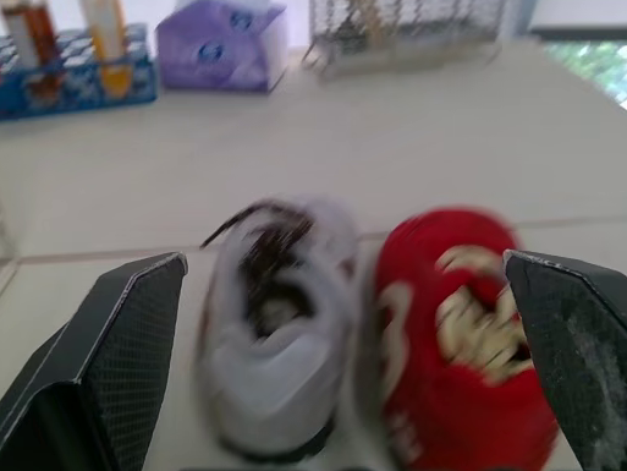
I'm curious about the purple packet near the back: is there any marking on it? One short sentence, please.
It has a small dark blue logo with pale lettering on its side.
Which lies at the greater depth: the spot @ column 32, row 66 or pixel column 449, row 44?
Pixel column 449, row 44
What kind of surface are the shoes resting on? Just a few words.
A smooth, whitish tabletop
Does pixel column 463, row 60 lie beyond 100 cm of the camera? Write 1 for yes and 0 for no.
0
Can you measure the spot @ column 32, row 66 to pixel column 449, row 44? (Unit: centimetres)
43.7 cm
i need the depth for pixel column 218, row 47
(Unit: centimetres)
46.6 cm
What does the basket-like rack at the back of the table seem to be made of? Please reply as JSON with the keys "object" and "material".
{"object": "basket-like rack", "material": "metal wire"}
